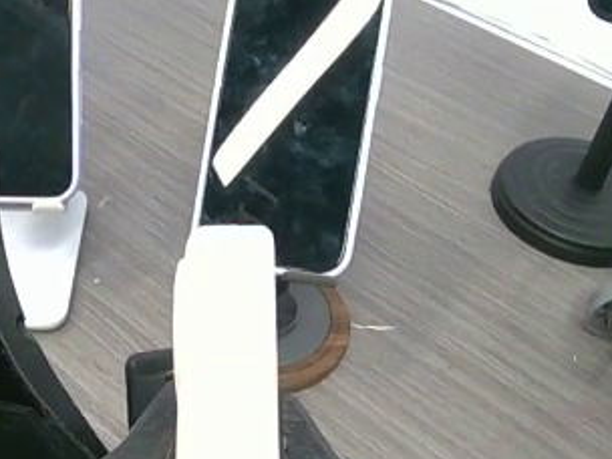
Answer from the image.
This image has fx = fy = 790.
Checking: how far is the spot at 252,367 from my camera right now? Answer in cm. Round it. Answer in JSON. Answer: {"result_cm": 10}
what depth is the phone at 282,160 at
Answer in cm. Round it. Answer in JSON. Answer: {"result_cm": 37}
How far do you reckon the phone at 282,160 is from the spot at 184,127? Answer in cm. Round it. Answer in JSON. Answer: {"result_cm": 20}
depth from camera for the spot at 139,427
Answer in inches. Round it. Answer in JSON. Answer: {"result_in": 5}
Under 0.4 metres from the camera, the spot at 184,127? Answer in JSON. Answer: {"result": false}
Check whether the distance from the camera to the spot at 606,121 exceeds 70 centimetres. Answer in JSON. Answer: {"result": false}
